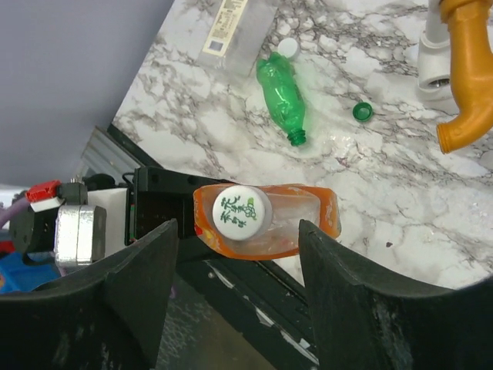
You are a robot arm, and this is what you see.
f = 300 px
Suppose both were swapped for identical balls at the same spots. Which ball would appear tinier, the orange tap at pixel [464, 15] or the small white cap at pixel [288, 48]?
the small white cap
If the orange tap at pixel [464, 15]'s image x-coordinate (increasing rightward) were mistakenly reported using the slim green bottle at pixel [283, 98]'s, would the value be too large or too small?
too small
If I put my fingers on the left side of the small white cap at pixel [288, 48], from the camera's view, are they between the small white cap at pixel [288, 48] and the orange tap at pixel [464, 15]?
no
